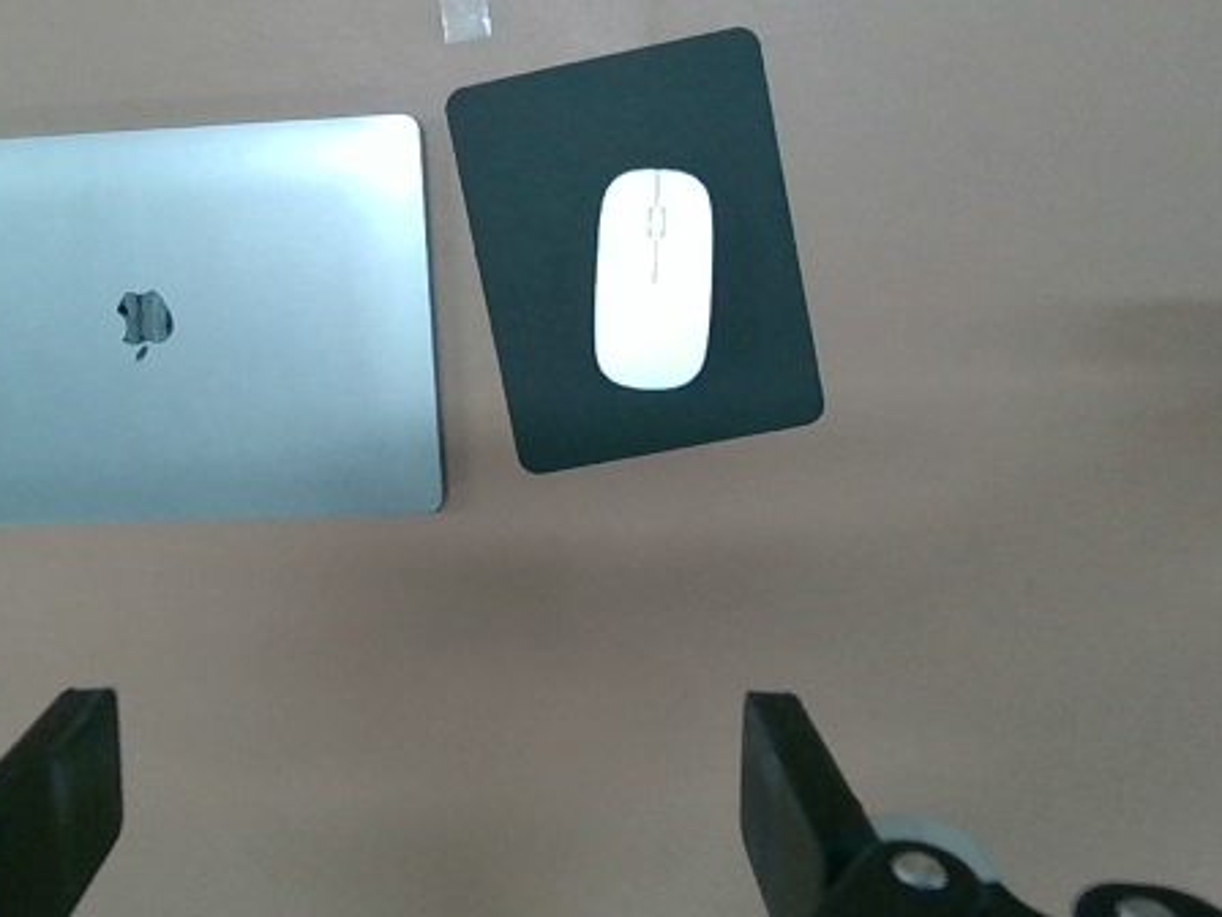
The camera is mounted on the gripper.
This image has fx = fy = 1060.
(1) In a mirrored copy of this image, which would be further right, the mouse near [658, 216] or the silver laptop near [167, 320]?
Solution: The silver laptop.
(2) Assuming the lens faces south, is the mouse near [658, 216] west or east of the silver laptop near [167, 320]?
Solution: West.
